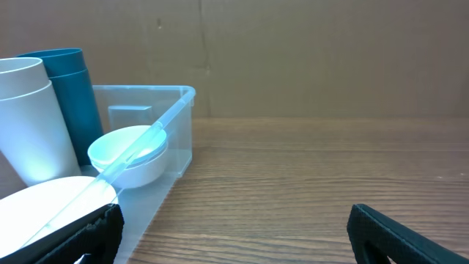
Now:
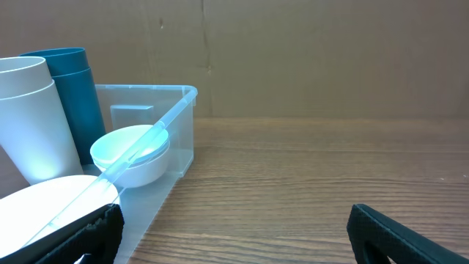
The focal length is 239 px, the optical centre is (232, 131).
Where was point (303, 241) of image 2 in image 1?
[301, 241]
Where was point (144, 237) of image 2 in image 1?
[143, 237]
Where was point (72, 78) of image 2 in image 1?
[69, 79]
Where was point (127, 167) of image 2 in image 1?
[125, 168]
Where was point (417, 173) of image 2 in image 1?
[415, 172]
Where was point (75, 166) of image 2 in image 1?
[73, 167]
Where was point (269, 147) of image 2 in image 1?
[267, 146]
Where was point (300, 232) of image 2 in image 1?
[299, 231]
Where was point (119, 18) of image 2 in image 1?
[116, 19]
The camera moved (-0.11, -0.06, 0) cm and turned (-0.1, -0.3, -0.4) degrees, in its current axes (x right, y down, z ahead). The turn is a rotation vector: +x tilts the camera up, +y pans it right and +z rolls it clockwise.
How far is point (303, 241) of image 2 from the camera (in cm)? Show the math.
Same point in image 1: (301, 241)
Lens distortion: small
Without the rotation = (301, 241) rotated by (0.1, 0.3, 0.4) degrees = (302, 241)
Shift in x = 302 - 303 = -1 px, too small to triangulate
Estimated depth ≈ 28.6 cm
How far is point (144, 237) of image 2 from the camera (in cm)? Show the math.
Same point in image 1: (143, 237)
Lens distortion: small
Without the rotation = (143, 237) rotated by (0.1, 0.3, 0.4) degrees = (144, 236)
Shift in y = 236 - 237 = -1 px, too small to triangulate
Estimated depth ≈ 30.0 cm
